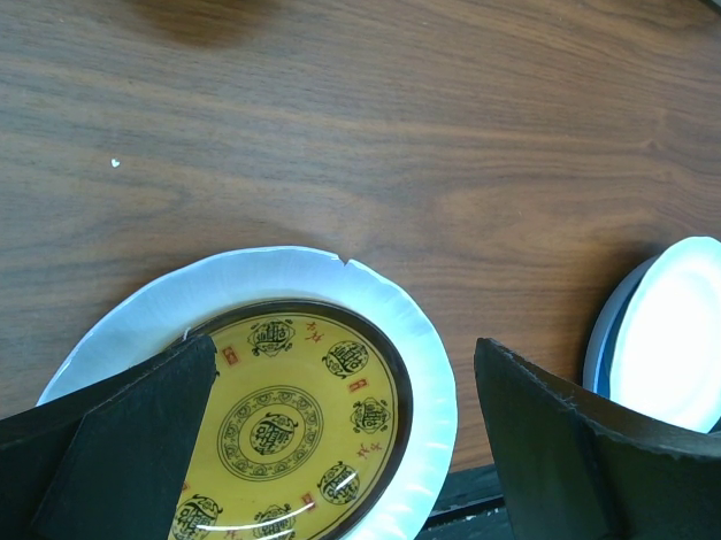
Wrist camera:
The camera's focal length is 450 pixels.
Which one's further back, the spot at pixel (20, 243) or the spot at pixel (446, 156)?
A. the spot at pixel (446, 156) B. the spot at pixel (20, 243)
A
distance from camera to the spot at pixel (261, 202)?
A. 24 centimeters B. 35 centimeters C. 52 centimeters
A
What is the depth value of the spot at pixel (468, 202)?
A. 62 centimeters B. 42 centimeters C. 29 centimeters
C
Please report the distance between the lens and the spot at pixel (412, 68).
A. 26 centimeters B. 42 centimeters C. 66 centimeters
A
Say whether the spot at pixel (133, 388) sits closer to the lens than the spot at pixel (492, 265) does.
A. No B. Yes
B
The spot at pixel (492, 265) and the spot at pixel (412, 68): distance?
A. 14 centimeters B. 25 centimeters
A
